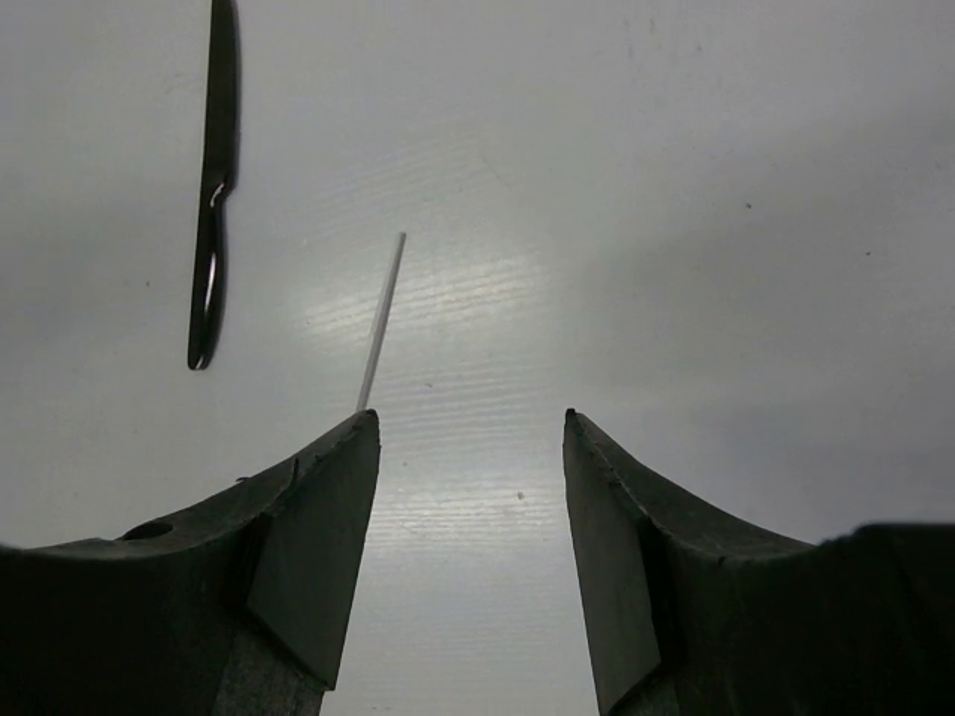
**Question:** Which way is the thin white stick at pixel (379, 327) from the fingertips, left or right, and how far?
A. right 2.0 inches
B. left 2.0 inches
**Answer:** B.

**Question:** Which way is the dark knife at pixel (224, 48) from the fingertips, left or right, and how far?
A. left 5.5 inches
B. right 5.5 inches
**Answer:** A.

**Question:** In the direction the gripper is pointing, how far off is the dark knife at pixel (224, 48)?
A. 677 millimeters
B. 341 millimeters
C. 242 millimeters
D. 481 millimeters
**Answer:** C.

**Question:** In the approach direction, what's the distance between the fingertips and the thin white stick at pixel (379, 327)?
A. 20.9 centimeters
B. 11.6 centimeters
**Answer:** B.

